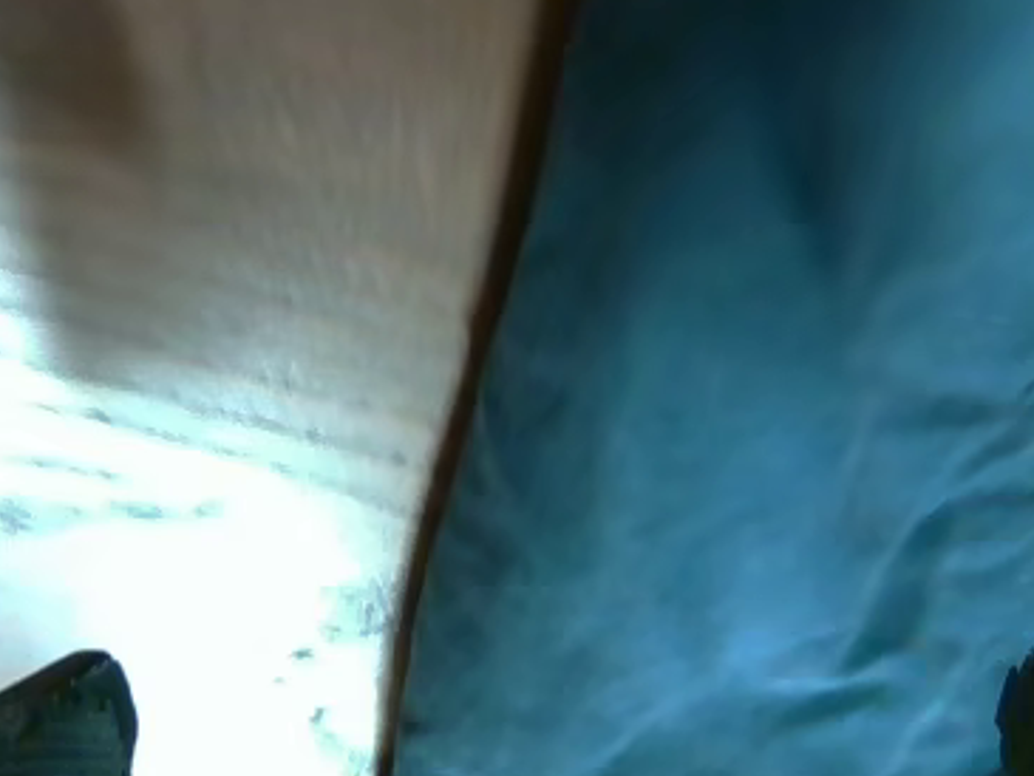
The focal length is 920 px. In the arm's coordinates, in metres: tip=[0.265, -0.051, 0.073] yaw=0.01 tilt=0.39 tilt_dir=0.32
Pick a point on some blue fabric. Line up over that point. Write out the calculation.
Blue fabric: pixel (995, 259)
Spot straight below the gripper: (396, 408)
Error right in the picture ~ 0.131 m
Error up in the picture ~ 0.021 m
Picture right, in the arm's axes = (cos(yaw), sin(yaw)) = (cos(0.01), sin(0.01)) = (1.000, 0.010)
Picture up, in the arm's axes = (-sin(yaw), cos(yaw)) = (-0.010, 1.000)
Move = error right * picture right + error up * picture up = 0.131 * (1.000, 0.010) + 0.021 * (-0.010, 1.000) = (0.131, 0.022) m
Goal = tip + move = (0.265, -0.051) + (0.131, 0.022) = (0.396, -0.029) m
Distance to move = sqrt(0.131**2 + 0.022**2) = 0.133 m
Lined up before moving (within 0.02 m)? 0.133 >= 0.02, so no
